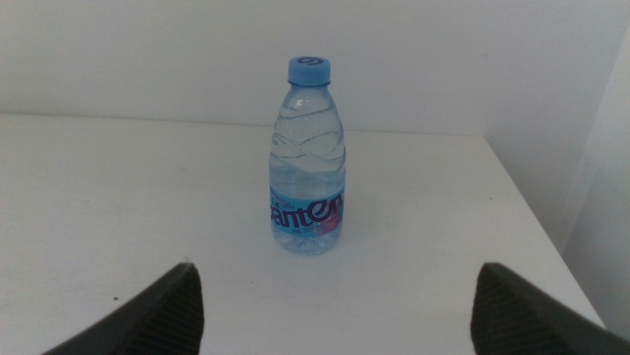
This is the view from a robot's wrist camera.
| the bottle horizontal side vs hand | Left. |
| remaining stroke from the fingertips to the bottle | 23 centimeters. |
